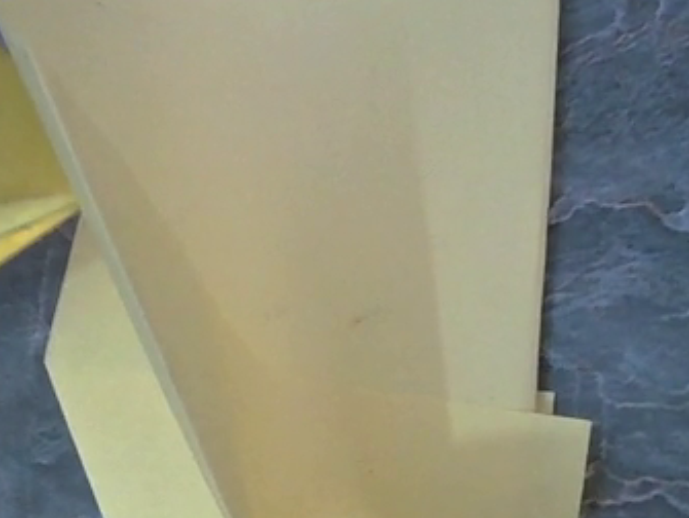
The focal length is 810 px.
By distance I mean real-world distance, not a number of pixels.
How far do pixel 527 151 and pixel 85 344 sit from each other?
87 mm

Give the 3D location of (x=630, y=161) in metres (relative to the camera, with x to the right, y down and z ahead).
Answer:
(0.036, -0.012, 0.107)

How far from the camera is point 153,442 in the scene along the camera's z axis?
0.132 metres

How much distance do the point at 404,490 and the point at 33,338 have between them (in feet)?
0.292

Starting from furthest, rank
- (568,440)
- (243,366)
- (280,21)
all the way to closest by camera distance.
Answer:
(280,21)
(243,366)
(568,440)

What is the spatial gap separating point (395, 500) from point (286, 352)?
29 millimetres

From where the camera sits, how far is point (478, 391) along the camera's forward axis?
10.6 cm

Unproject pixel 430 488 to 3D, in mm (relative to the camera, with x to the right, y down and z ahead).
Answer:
(11, 30, 105)

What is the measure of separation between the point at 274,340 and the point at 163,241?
31 mm

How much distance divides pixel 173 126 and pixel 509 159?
0.222 ft

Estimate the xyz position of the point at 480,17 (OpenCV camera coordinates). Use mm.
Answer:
(20, -36, 126)

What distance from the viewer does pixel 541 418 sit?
3.96 inches

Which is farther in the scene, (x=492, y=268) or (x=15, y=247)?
(x=15, y=247)

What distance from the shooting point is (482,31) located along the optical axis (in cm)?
12.5

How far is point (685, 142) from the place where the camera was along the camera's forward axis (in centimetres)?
10.5

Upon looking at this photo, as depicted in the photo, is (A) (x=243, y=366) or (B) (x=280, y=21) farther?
(B) (x=280, y=21)

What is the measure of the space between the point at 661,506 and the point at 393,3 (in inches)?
3.42

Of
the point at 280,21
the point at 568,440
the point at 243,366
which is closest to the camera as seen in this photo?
the point at 568,440

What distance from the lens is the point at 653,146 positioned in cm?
10.7

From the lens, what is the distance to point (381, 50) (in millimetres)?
133

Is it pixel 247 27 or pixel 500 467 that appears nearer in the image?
pixel 500 467

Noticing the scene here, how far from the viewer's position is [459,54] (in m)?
0.126

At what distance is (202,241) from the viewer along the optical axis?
13.8 centimetres
